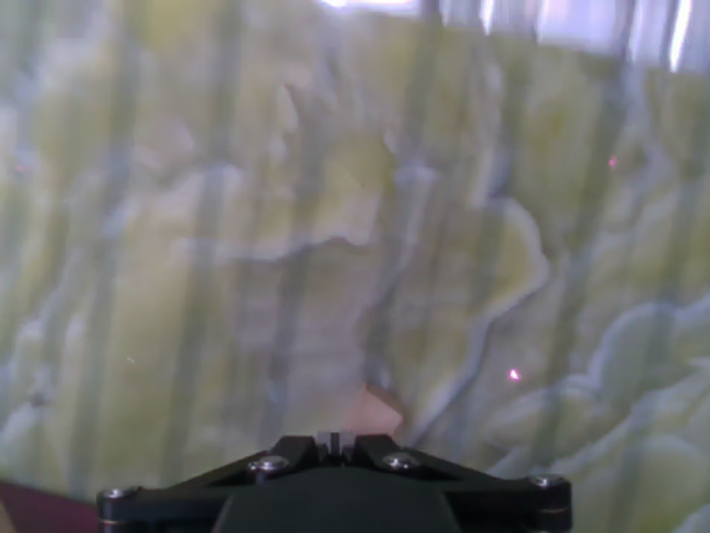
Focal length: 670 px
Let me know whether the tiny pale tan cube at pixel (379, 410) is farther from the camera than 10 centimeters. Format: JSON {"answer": true}
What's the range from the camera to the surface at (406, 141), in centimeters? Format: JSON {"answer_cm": 28.1}
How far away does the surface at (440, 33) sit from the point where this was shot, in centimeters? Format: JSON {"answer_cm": 27.6}
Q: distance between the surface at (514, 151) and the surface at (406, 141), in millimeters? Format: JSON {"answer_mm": 46}
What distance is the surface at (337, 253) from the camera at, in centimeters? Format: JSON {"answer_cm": 28.7}
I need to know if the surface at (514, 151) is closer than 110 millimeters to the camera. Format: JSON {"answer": false}
